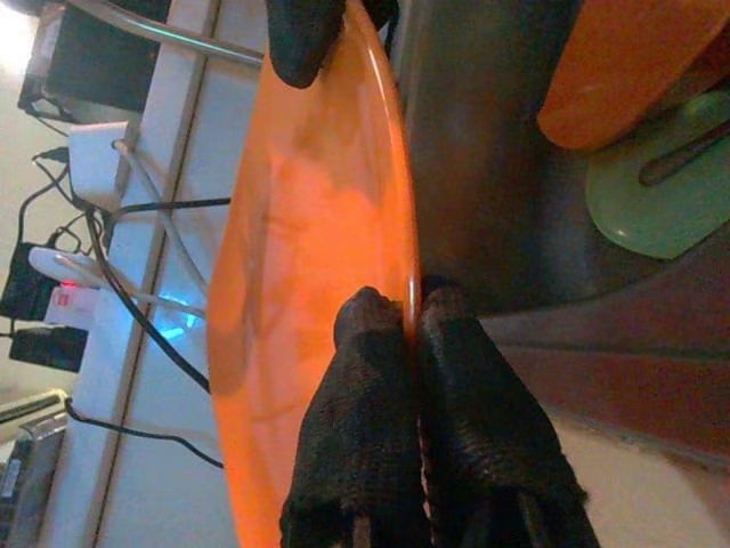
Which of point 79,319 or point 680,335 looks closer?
point 680,335

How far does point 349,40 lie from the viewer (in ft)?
0.43

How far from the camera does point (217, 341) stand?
274 millimetres

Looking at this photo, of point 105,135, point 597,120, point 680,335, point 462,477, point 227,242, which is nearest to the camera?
point 462,477

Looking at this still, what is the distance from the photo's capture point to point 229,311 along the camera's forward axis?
0.860 ft

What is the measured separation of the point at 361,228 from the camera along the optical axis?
5.44 inches

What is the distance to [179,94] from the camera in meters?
0.44

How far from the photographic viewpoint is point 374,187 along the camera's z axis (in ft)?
0.41

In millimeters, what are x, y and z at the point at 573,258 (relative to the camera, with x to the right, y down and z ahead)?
(169, -18, 378)

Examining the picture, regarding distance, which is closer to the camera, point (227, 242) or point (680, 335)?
point (680, 335)

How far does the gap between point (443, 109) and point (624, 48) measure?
15.2 centimetres

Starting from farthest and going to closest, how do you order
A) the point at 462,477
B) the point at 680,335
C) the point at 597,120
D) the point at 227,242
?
the point at 597,120, the point at 227,242, the point at 680,335, the point at 462,477

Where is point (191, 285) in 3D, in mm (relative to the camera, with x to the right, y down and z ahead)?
(-175, 6, 447)

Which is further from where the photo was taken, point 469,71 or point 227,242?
point 469,71

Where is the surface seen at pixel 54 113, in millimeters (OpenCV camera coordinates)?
(-417, -222, 598)

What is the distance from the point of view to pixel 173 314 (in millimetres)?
439

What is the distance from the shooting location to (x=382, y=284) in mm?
117

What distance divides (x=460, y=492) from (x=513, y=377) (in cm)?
1.9

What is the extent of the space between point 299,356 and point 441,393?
0.11 m

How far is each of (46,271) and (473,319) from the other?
0.48 m

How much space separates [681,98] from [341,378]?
354 millimetres

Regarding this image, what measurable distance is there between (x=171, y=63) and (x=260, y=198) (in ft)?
1.03

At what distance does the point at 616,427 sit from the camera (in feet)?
0.34
